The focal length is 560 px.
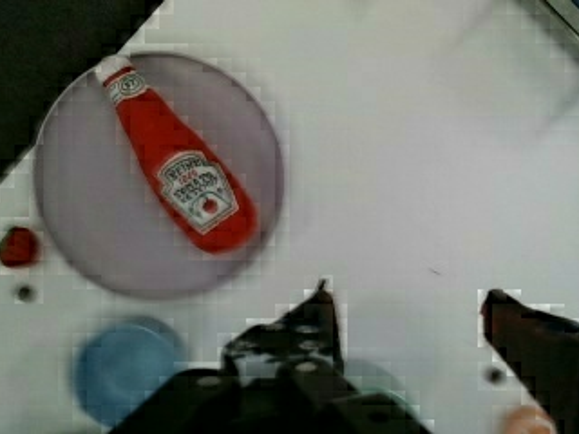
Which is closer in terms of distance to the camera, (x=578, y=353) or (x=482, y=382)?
(x=578, y=353)

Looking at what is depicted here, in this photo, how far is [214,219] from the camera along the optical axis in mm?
541

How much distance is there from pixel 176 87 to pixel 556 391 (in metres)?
0.52

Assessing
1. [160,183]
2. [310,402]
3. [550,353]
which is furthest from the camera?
[160,183]

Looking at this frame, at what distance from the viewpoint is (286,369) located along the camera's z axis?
0.383ft

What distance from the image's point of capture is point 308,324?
149mm

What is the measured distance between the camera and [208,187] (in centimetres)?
53.9

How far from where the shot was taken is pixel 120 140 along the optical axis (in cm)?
57.4

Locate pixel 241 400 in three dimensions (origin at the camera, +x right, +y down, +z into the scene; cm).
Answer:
(-0.9, 3.6, 11.2)

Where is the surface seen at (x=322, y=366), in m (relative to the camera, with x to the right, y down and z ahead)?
(0.007, 0.031, 0.116)

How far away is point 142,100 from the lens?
547 mm

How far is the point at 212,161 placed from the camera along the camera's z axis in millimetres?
542

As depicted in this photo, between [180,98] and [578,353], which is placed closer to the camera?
[578,353]

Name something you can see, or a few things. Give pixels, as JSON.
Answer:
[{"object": "grey plate", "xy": [84, 181]}]

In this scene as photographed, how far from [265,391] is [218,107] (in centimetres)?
50.1

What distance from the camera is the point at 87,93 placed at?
0.58m

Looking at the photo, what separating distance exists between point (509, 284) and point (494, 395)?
0.12 m

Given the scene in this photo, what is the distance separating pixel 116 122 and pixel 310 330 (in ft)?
1.59
